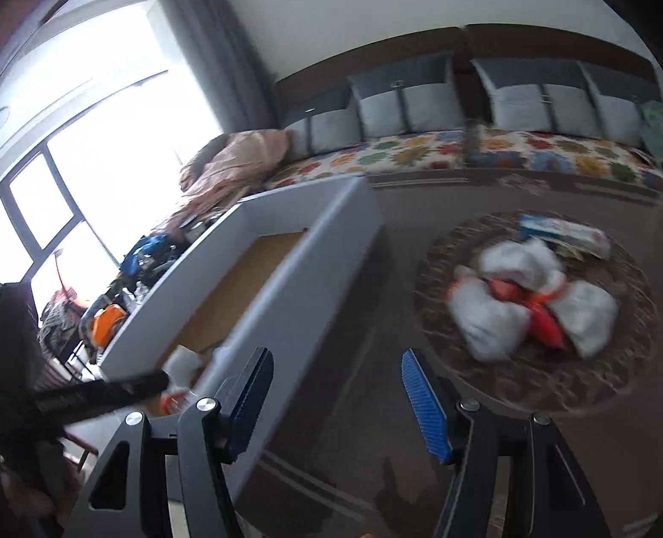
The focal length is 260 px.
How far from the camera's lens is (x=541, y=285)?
20.5 cm

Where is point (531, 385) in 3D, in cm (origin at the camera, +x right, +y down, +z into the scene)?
(18.1, 10.2, 16.7)

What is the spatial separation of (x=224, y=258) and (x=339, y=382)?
389mm

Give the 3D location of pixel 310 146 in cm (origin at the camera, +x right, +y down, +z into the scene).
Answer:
(-12.4, -70.8, 138.8)

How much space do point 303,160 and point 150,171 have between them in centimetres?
232.8

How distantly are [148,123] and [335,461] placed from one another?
3270mm

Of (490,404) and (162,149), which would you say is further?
(162,149)

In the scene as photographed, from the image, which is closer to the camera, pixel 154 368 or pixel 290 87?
pixel 154 368

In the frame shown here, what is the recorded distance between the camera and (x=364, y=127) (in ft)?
4.207

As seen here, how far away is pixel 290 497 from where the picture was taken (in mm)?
169

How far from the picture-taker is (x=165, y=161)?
2.536m

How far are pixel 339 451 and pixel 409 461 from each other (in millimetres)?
65

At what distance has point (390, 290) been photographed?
0.329 metres

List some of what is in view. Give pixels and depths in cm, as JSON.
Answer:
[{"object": "flowered cover", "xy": [416, 154], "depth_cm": 89.8}]

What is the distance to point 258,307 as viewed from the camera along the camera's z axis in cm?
22.9

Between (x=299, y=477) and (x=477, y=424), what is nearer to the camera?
(x=477, y=424)

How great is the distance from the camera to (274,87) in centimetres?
155.1

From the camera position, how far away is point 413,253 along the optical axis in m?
0.369
